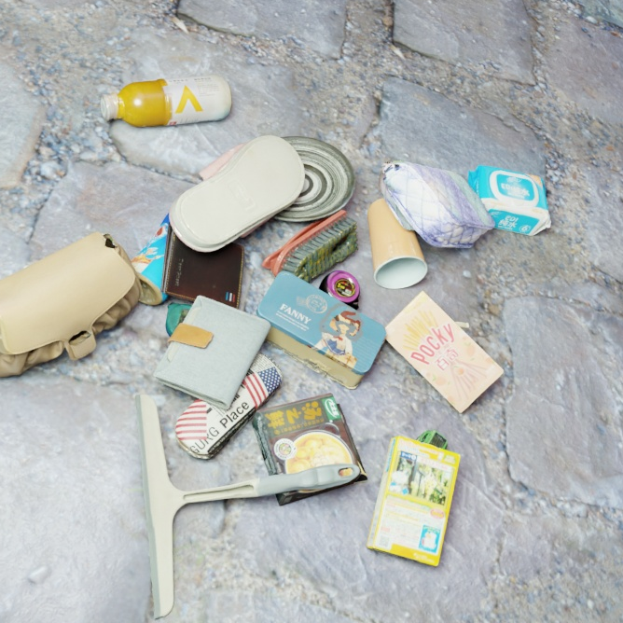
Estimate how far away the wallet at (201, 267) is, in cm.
111.8
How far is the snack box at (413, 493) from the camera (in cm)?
105.4
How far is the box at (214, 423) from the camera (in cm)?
106.2
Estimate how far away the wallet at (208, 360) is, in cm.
105.4
